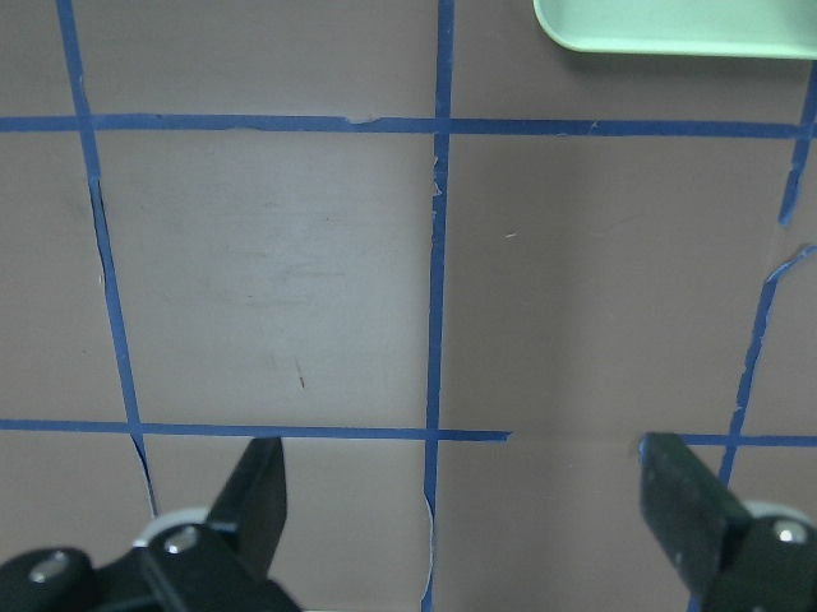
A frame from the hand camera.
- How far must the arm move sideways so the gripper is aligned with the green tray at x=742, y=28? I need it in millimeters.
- 184 millimeters to the right.
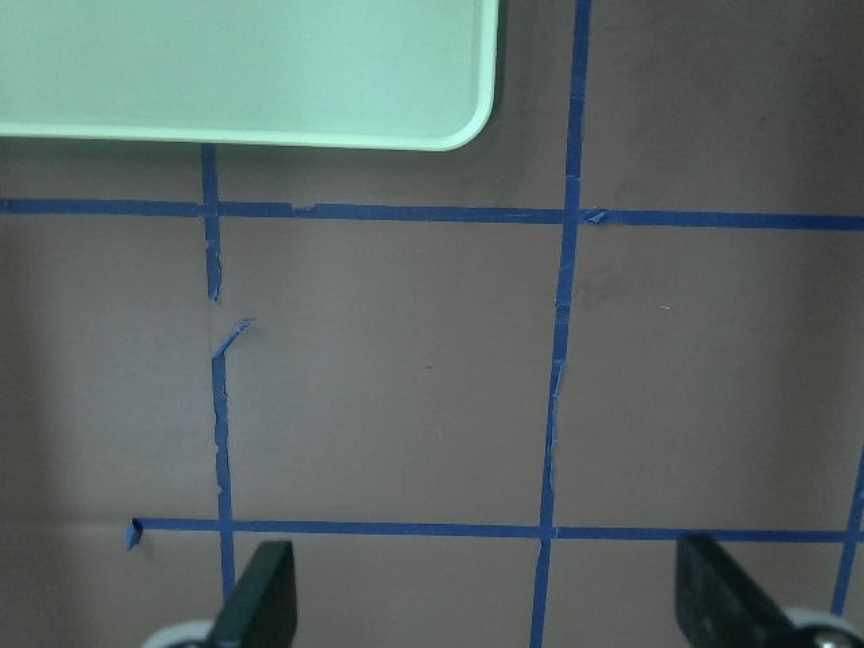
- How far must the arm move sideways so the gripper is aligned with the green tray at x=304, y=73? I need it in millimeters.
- 98 millimeters to the left.
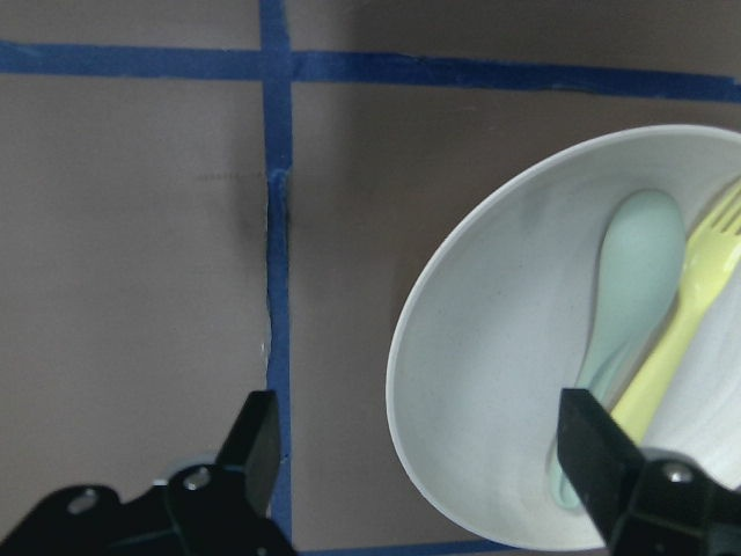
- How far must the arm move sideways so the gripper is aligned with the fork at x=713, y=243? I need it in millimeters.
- 125 millimeters to the right.
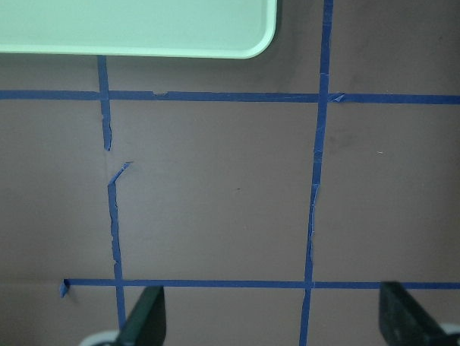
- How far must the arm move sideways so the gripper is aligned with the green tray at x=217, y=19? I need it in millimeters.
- 42 millimeters to the left.
